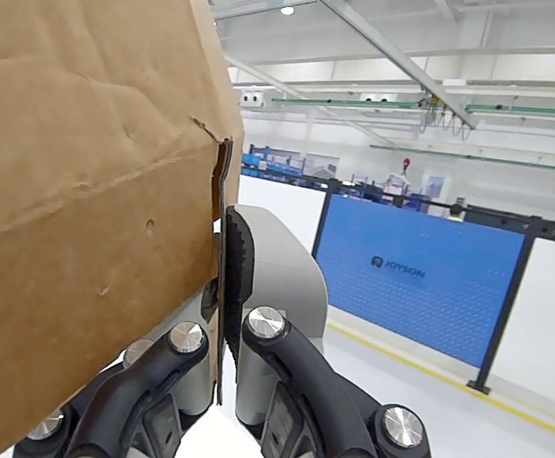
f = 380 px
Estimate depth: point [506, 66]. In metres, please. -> About 6.59 m from the camera.
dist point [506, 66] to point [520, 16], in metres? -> I'd say 0.83 m.
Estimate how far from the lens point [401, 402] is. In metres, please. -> That's 2.13 m.
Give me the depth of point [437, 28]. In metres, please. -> It's 6.37 m away.
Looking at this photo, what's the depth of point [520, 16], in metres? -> The camera is 5.94 m from point [520, 16].
